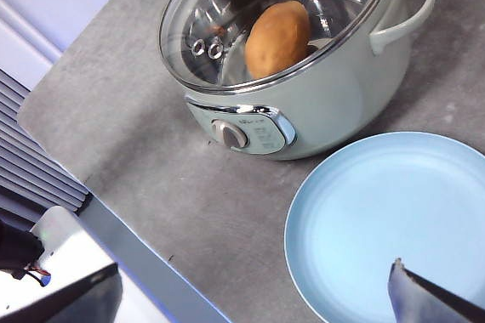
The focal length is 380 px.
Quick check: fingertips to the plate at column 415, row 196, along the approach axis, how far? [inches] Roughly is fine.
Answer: Around 9 inches forward.
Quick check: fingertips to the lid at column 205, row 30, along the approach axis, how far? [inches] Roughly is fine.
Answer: Around 15 inches forward.
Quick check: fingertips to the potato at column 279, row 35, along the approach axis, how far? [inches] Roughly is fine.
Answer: Around 12 inches forward.
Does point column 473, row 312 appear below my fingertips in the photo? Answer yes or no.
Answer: Yes.
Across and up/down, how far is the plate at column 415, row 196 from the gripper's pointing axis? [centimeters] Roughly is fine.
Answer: Move the gripper 15 centimeters to the right and 6 centimeters down.
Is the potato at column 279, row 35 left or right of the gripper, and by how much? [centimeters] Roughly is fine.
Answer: 2 centimeters to the right, approximately.
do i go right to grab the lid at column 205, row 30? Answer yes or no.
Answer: No.
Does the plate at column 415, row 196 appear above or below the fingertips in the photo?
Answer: In the photo, the plate at column 415, row 196 is above the fingertips.
